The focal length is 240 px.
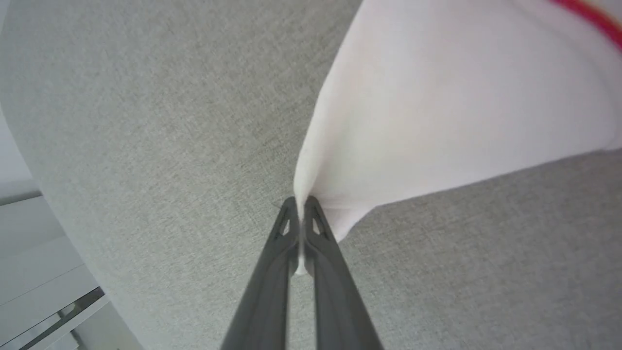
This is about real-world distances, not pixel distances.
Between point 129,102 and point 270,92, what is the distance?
0.106 meters

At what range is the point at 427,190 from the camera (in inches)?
3.98

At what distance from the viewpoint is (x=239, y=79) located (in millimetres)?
125

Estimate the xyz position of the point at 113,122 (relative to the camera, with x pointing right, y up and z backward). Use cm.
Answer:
(-13.4, 3.3, -15.9)

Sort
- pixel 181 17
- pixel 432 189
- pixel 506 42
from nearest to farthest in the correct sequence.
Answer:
pixel 506 42, pixel 432 189, pixel 181 17

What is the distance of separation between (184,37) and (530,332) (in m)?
0.231

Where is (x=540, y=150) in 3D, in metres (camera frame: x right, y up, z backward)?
(0.084, 0.007, -0.084)

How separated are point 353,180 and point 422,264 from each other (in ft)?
0.167

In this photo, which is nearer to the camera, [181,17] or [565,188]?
[565,188]

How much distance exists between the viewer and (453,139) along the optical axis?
0.092 meters

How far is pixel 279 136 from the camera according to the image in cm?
12.2

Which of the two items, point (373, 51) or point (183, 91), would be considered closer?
point (373, 51)

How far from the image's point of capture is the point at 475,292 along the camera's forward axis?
0.105 m

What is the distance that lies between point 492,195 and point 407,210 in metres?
0.033

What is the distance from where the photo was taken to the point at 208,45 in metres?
0.130

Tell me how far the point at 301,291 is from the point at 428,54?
0.127 meters

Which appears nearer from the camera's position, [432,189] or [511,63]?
[511,63]

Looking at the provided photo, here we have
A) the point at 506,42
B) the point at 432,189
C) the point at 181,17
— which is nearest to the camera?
the point at 506,42

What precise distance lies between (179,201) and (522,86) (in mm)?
182

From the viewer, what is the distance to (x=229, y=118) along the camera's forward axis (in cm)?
13.1

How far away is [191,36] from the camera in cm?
13.3

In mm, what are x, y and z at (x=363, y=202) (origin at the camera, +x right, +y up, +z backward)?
(24, -15, -108)

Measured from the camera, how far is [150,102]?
15.0cm
